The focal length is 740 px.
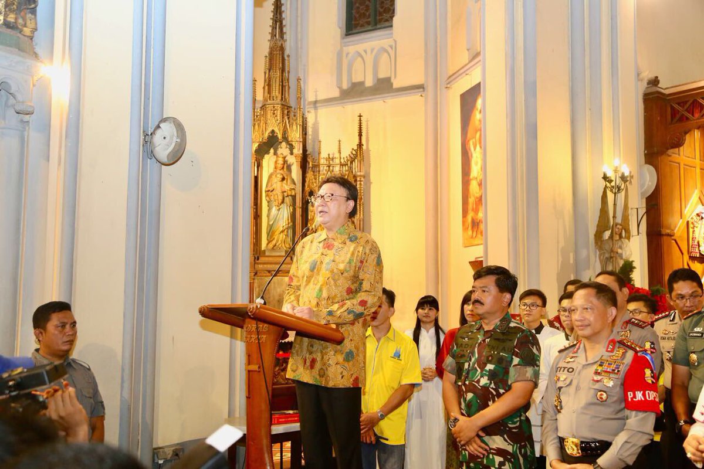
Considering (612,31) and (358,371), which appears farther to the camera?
(612,31)

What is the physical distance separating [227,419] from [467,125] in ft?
24.7

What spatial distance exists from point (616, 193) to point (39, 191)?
6261 millimetres

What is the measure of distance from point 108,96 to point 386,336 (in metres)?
2.22

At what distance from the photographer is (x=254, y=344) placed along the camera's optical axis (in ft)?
9.89

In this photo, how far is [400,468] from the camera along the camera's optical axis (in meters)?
4.46

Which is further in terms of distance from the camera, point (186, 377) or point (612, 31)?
point (612, 31)

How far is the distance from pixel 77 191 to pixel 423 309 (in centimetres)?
261

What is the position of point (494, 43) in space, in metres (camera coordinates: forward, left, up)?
(8.72, -1.68, 2.24)

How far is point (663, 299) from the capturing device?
6.96 m

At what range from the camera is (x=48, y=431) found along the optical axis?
892 mm

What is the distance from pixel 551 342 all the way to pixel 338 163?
290 inches

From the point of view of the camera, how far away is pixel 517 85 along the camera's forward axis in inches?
328

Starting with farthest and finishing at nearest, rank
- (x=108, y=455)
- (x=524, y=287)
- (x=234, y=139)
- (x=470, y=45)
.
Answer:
(x=470, y=45)
(x=524, y=287)
(x=234, y=139)
(x=108, y=455)

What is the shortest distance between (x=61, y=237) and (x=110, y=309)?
1.65 feet

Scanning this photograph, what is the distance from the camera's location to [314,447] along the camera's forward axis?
315 centimetres

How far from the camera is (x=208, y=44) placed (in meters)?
4.91

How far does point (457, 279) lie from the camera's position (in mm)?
11680

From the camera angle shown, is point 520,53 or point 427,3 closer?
point 520,53

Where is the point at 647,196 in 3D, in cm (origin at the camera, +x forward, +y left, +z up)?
(1091, -434, 56)

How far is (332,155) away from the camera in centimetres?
1262

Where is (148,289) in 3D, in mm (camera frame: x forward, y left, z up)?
(4523, 1241, -337)

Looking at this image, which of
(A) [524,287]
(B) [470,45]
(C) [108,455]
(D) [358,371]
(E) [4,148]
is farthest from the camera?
(B) [470,45]
